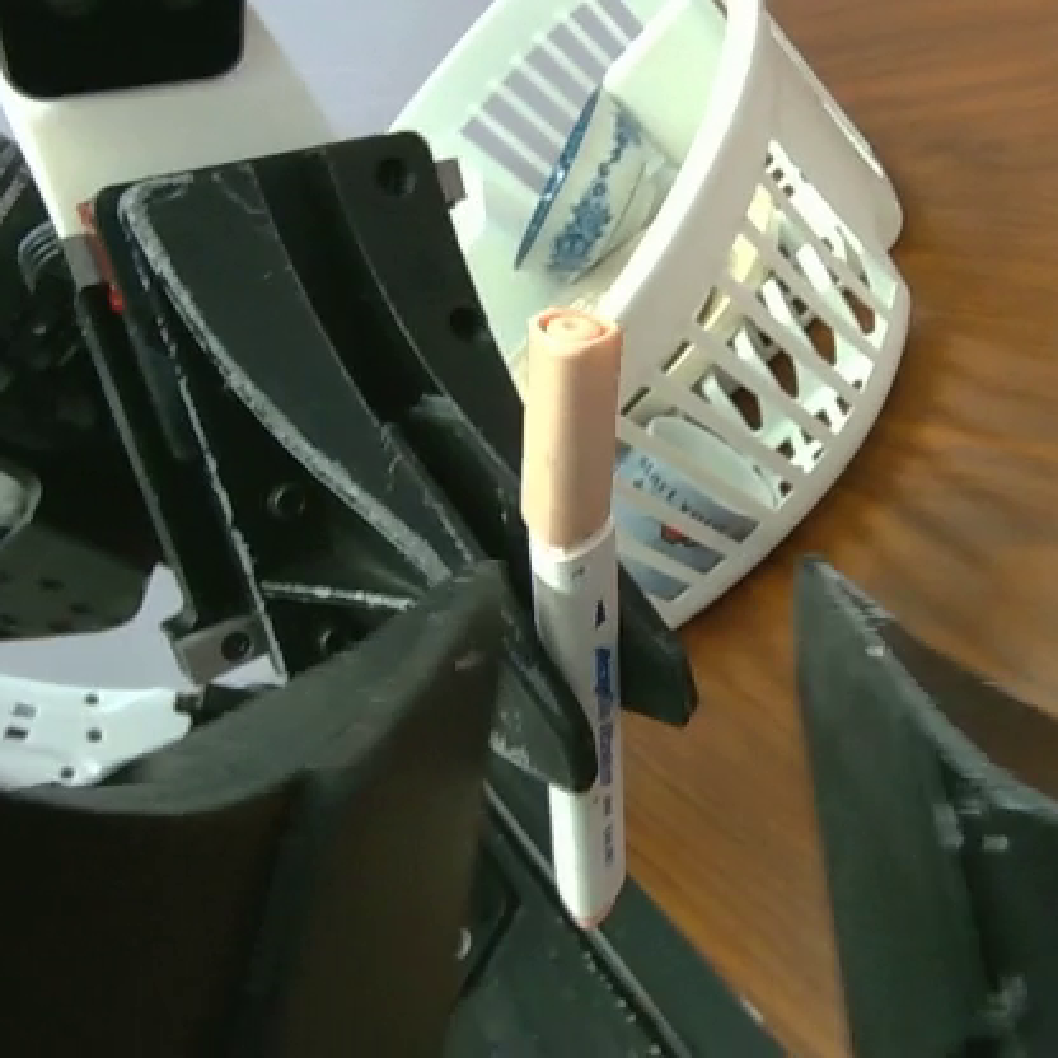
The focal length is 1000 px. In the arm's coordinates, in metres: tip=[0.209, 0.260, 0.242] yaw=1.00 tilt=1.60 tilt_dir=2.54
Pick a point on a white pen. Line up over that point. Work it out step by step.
White pen: at (570, 408)
Going straight down, the gripper lands at: (641, 583)
Offset right in the picture ≈ 0.019 m (as if seen from straight overhead; perspective puts the point's pixel left of the landing spot)
Offset up in the picture ≈ 0.002 m
Picture right, in the arm's axes = (cos(yaw), sin(yaw)) = (cos(1.00), sin(1.00)) = (0.540, 0.841)
Picture up, in the arm's axes = (-sin(yaw), cos(yaw)) = (-0.841, 0.540)
Move = offset right × picture right + offset up × picture up = 0.019 × (0.540, 0.841) + 0.002 × (-0.841, 0.540) = (0.009, 0.017) m
Goal = tip + move = (0.209, 0.260) + (0.009, 0.017) = (0.218, 0.277) m
Distance to move = √(0.009² + 0.017²) = 0.019 m
Lined up before moving (within 0.02 m)? 0.019 < 0.02, so yes
